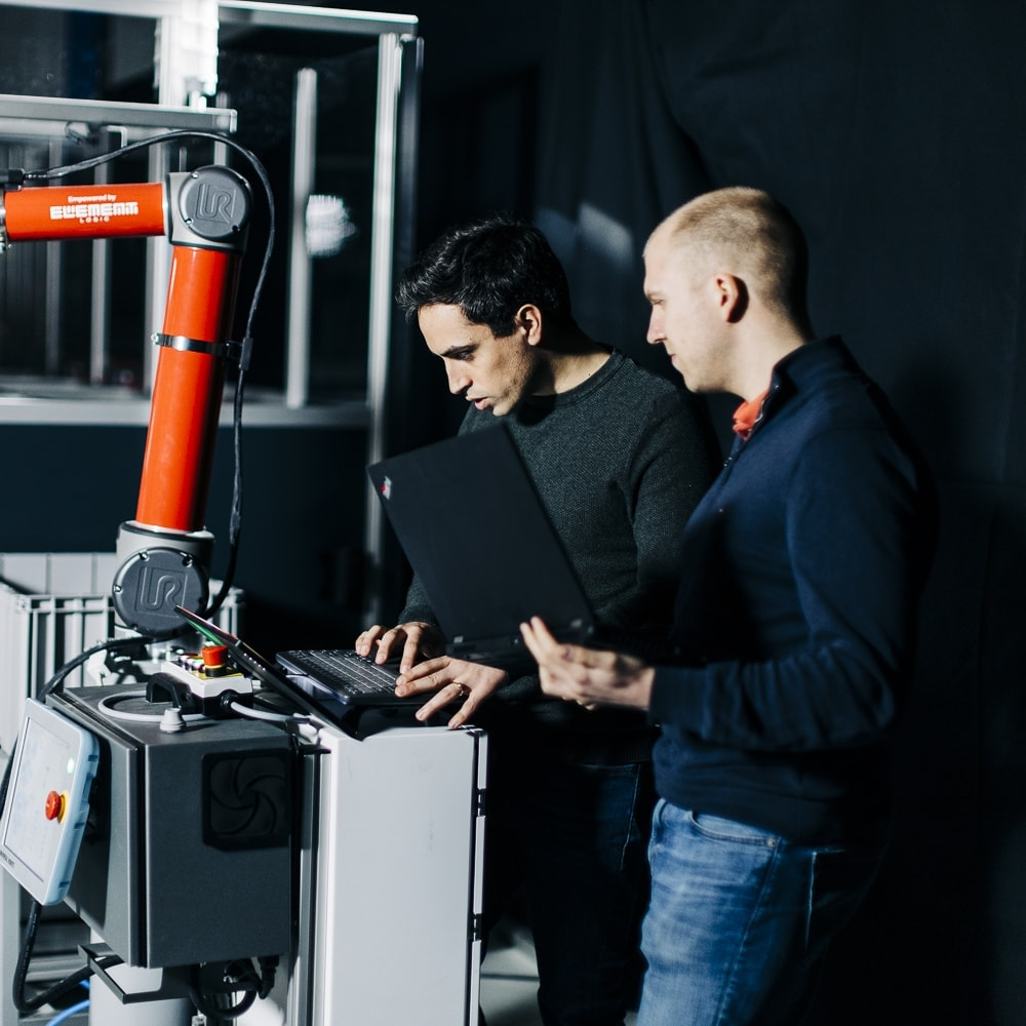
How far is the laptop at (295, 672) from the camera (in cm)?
178.4
